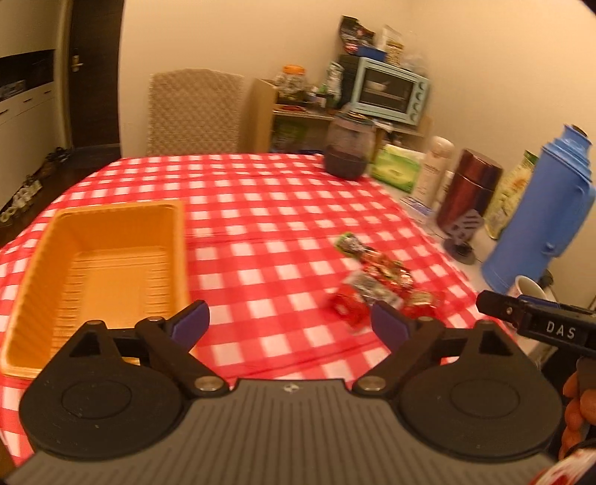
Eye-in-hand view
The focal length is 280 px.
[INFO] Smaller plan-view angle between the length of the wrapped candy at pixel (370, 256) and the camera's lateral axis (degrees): 24
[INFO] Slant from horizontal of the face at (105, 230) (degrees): 76
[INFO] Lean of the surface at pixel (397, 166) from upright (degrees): 26
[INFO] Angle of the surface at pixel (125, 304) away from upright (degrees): 89
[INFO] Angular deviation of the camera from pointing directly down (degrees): 53
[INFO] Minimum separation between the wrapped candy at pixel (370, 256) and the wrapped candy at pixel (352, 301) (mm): 38
